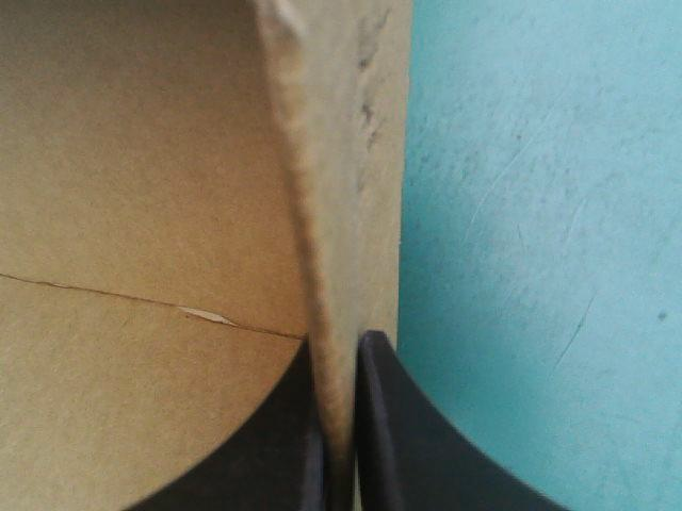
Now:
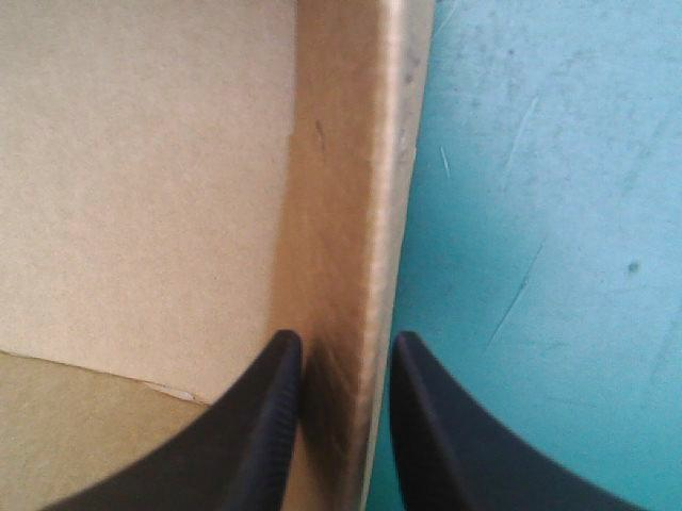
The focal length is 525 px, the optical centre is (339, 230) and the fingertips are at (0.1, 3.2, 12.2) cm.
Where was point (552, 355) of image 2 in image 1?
[604, 379]
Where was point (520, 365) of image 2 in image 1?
[579, 386]
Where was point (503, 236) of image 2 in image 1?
[565, 289]
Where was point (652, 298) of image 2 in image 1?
[678, 339]
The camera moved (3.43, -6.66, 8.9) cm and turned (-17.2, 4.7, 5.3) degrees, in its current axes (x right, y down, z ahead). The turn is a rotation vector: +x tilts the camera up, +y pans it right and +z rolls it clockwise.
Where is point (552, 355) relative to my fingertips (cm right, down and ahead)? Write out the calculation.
In image 1: (604, 379)
Lens distortion: small
Without the rotation = (604, 379) rotated by (17.2, -4.7, -5.3) degrees = (549, 194)
Disparity in y = 194 − 355 = -161 px
Pixels from centre = 194 − 230 = -36 px
Depth = (focal length × move down − pixels from centre × move ahead) / disparity = (525 × (-6.66) − (-36) × 8.9) / (-161) = (-3496.5 − (-320.4)) / (-161) = -3176.1 / (-161) = 19.7 cm
Right of the camera = (x − centre x) × depth / focal length = (552 − 339) × 19.7 / 525 = 8.0 cm
Down from the camera = (y − centre y) × depth / focal length = (355 − 230) × 19.7 / 525 = 4.7 cm
Offset = (right, down, depth) − fingertips = (8.0, 4.7, 19.7) − (0.1, 3.2, 12.2) = (7.9, 1.5, 7.5) cm
Would the fingertips close on that exact spot? no
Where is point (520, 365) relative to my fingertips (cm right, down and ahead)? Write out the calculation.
In image 1: (579, 386)
Lens distortion: small
Without the rotation = (579, 386) rotated by (17.2, -4.7, -5.3) degrees = (527, 203)
Disparity in y = 203 − 365 = -162 px
Pixels from centre = 203 − 230 = -27 px
Depth = (focal length × move down − pixels from centre × move ahead) / disparity = (525 × (-6.66) − (-27) × 8.9) / (-162) = (-3496.5 − (-240.3)) / (-162) = -3256.2 / (-162) = 20.1 cm
Right of the camera = (x − centre x) × depth / focal length = (520 − 339) × 20.1 / 525 = 6.9 cm
Down from the camera = (y − centre y) × depth / focal length = (365 − 230) × 20.1 / 525 = 5.2 cm
Offset = (right, down, depth) − fingertips = (6.9, 5.2, 20.1) − (0.1, 3.2, 12.2) = (6.8, 2.0, 7.9) cm
Would the fingertips close on that exact spot? no
